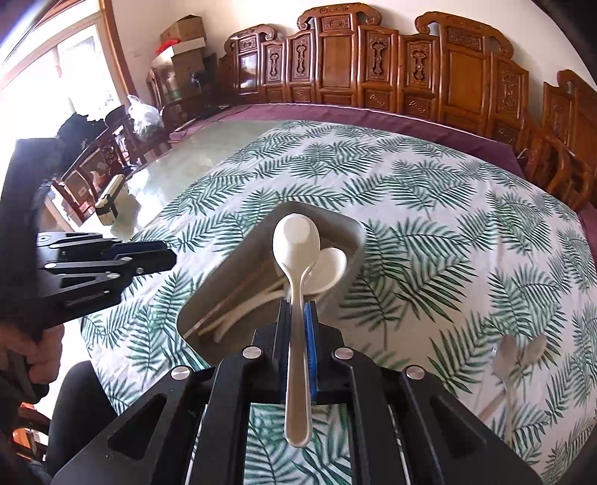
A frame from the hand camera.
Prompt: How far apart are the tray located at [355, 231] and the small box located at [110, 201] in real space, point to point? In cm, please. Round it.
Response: 60

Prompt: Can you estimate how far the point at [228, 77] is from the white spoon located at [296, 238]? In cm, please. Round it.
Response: 194

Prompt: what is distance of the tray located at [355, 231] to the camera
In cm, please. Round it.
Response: 25

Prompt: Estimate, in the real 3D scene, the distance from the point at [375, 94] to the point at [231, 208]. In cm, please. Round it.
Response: 108

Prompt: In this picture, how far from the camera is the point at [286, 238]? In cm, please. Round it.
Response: 15

